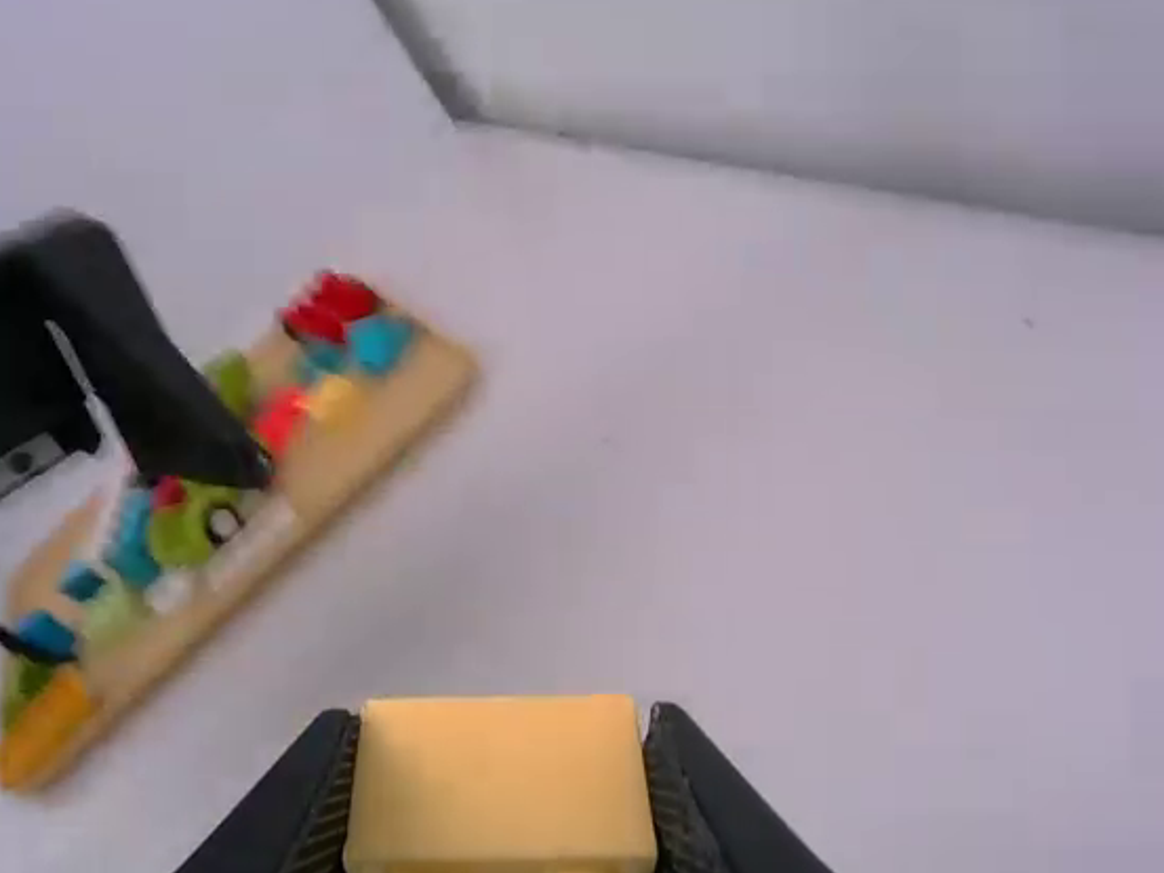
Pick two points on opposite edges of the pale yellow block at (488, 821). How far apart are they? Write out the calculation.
True size ~ 3.0 cm
Opposite edges: (350, 821), (649, 821)
Size in the image = 649 - 350 = 299 px
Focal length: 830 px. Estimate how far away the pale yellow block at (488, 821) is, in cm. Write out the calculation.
Distance = focal length * true size / size in the image = 830 * 3.0 / 299 = 8.3 cm
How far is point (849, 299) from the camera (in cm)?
38.1
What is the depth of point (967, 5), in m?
0.328
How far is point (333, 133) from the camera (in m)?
0.786
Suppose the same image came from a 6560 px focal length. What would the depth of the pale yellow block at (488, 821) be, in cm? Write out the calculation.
Distance = focal length * true size / size in the image = 6560 * 3.0 / 299 = 65.8 cm
